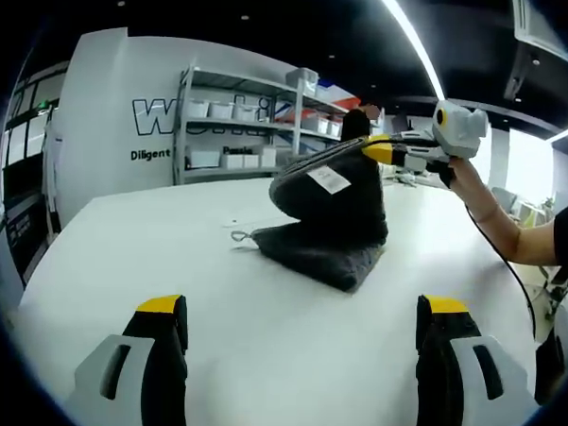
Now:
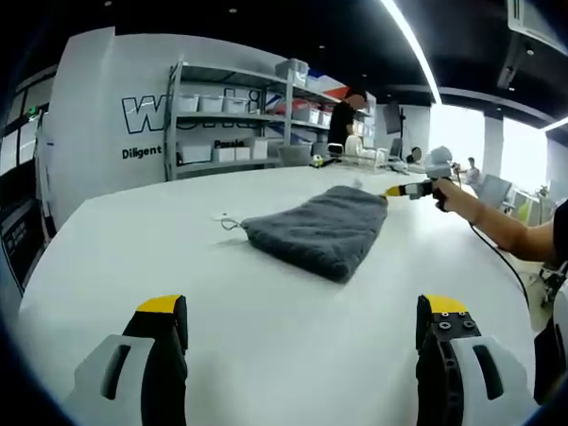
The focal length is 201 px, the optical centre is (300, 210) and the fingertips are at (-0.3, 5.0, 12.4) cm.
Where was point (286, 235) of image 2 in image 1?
[295, 245]
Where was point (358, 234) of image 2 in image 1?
[366, 246]
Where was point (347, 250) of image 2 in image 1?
[355, 262]
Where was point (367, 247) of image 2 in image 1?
[374, 258]
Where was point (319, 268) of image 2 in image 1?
[327, 278]
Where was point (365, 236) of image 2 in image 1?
[373, 248]
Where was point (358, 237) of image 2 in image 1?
[366, 249]
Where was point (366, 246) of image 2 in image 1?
[374, 258]
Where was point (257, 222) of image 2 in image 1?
[267, 232]
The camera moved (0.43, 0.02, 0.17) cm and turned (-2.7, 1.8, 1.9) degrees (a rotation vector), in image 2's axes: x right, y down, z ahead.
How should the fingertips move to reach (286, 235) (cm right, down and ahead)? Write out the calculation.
Same point in image 1: (295, 245)
Lens distortion: small
Corrected for the turn = (295, 245) rotated by (2.7, -1.8, -1.9) degrees = (290, 236)
Shift in x = 290 - 286 = 4 px, too small to triangulate
Estimated depth ~ 28.0 cm
Right of the camera = (x - centre x) * depth / focal length = (286 - 300) * 28.0 / 201 = -2.0 cm
Down from the camera = (y - centre y) * depth / focal length = (235 - 210) * 28.0 / 201 = 3.5 cm
Offset = (right, down, depth) - fingertips = (-2.0, 3.5, 28.0) - (-0.3, 5.0, 12.4) = (-1.7, -1.5, 15.6) cm
Between the fingers? no
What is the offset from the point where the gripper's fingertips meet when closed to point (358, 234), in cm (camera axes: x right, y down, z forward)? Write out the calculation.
Same point in image 1: (366, 246)
Lens distortion: small
Corrected for the turn = (366, 246) rotated by (2.7, -1.8, -1.9) degrees = (360, 234)
Shift in x = 360 - 358 = 2 px, too small to triangulate
Estimated depth ~ 30.6 cm
Right of the camera ~ 9.2 cm
Down from the camera ~ 3.8 cm
Offset = (right, down, depth) - fingertips = (9.2, 3.8, 30.6) - (-0.3, 5.0, 12.4) = (9.5, -1.2, 18.2) cm
Between the fingers? no
